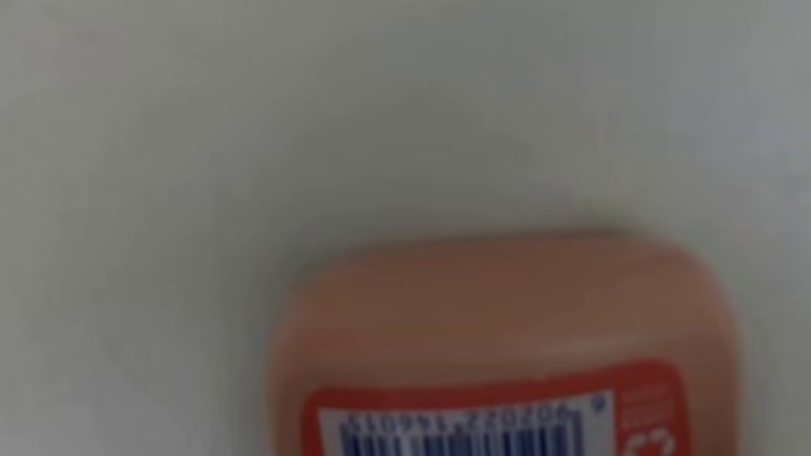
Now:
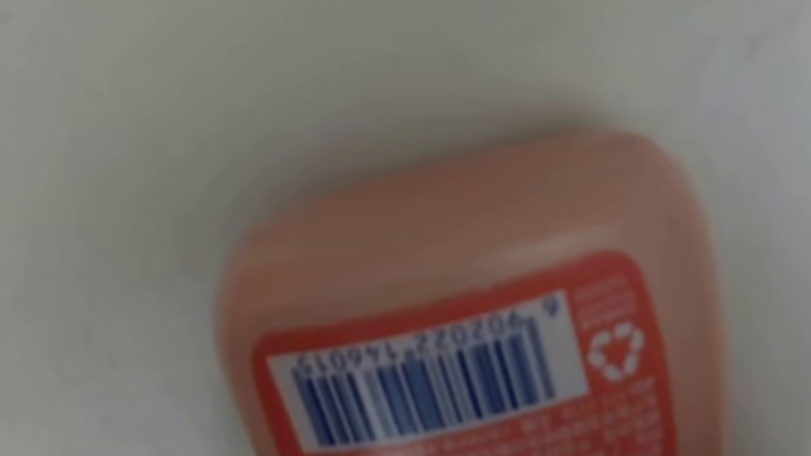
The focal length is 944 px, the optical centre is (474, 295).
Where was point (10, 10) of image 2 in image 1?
[100, 23]
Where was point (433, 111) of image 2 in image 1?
[487, 188]
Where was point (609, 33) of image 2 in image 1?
[664, 146]
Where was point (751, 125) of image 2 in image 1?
[777, 251]
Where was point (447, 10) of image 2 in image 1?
[519, 99]
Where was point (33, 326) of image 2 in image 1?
[52, 327]
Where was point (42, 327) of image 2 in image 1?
[61, 330]
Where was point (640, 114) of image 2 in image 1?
[679, 224]
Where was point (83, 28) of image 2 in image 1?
[168, 54]
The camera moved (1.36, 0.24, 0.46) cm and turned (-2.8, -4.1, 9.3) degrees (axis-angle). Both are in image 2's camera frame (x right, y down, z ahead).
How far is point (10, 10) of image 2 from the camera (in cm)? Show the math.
Same point in image 1: (100, 23)
Lens distortion: small
With the camera's turn undone = (100, 23) rotated by (2.8, 4.1, -9.3) degrees = (130, 39)
Shift in x = 130 - 10 = 120 px
Pixels from centre = 130 - 474 = -344 px
Depth = (focal length * move right - pixels from centre * move ahead) / shift = (944 * 1.36 - (-344) * 0.46) / 120 = (1283.84 - (-158.24)) / 120 = 1442.08 / 120 = 12.0 cm
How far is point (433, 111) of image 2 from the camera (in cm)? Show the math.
Same point in image 1: (487, 188)
Lens distortion: small
With the camera's turn undone = (487, 188) rotated by (2.8, 4.1, -9.3) degrees = (533, 135)
Shift in x = 533 - 433 = 100 px
Pixels from centre = 533 - 474 = 59 px
Depth = (focal length * move right - pixels from centre * move ahead) / shift = (944 * 1.36 - 59 * 0.46) / 100 = (1283.84 - 27.14) / 100 = 1256.7 / 100 = 12.6 cm
